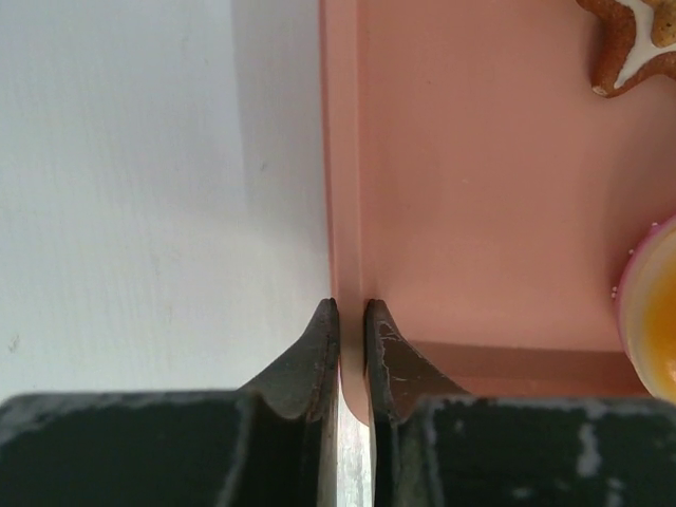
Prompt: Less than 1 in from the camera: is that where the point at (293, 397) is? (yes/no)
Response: no

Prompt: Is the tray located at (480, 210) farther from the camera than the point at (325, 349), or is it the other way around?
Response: the tray located at (480, 210)

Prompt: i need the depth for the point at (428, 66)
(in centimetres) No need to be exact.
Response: 13 cm

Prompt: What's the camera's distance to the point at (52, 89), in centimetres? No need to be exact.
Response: 15 cm

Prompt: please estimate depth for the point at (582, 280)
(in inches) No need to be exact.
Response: 6 in

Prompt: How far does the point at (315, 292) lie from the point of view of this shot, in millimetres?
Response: 165 mm

